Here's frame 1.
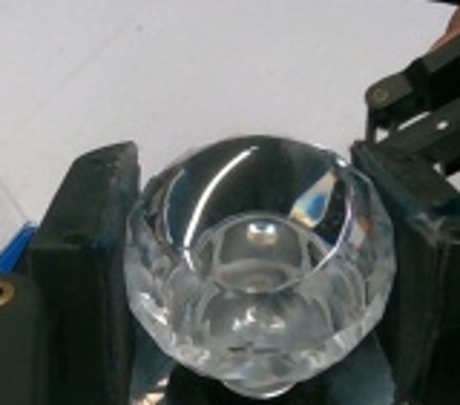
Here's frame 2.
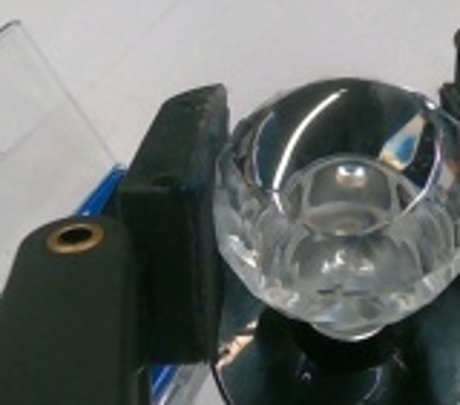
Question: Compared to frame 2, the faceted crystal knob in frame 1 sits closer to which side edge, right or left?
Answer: left

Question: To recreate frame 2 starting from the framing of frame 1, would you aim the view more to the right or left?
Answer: left

